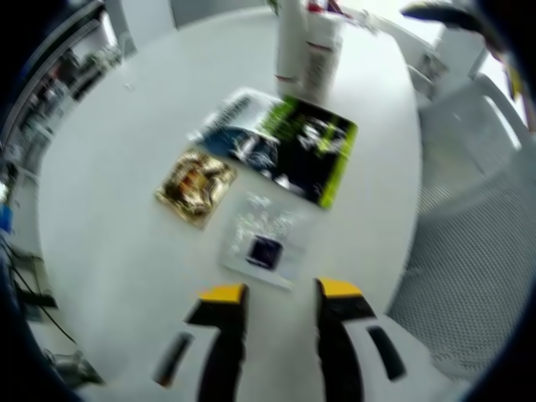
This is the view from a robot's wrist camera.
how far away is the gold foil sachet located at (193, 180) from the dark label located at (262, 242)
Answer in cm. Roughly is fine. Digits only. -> 9
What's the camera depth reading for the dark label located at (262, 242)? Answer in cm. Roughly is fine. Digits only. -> 14
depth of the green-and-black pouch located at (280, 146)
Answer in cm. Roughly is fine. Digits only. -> 17
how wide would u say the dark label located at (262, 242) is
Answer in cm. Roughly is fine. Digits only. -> 2
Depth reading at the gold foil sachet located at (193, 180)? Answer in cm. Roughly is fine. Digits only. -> 15
